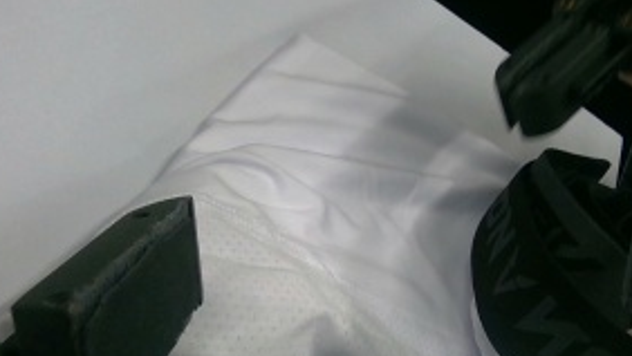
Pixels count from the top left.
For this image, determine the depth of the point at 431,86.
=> ~0.307 m
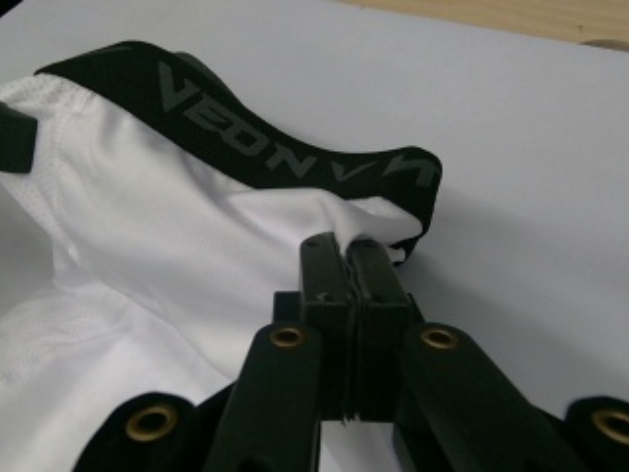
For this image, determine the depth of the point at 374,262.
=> ~0.091 m
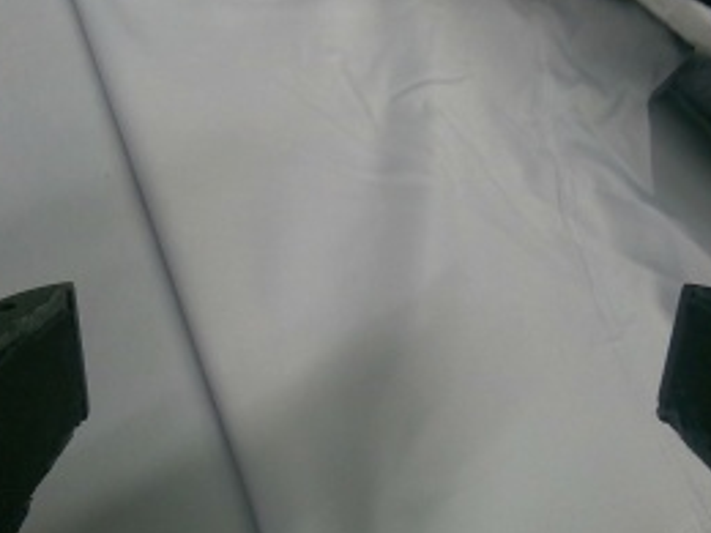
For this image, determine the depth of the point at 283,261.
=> ~0.152 m
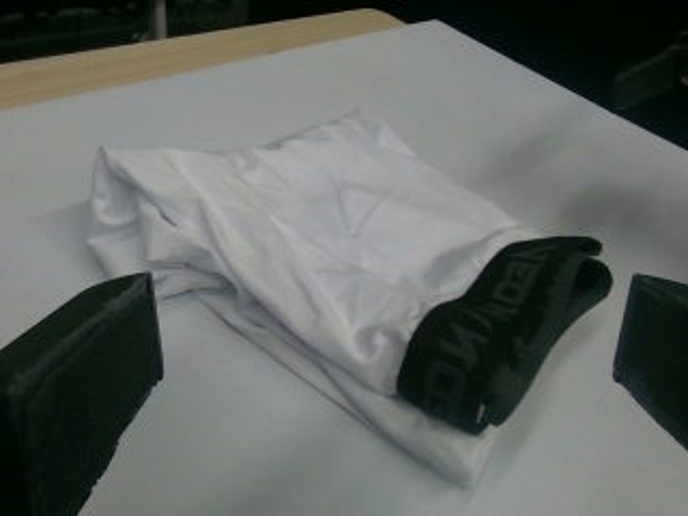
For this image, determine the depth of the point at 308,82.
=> ~0.412 m
